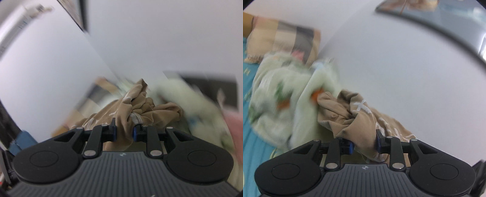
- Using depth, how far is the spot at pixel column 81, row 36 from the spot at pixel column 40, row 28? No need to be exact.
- The distance separating the spot at pixel column 81, row 36 and the spot at pixel column 40, row 28 is roughly 62 cm.
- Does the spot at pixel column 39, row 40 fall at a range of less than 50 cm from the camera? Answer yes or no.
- No.
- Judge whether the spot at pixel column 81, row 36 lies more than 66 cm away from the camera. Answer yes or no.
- Yes.
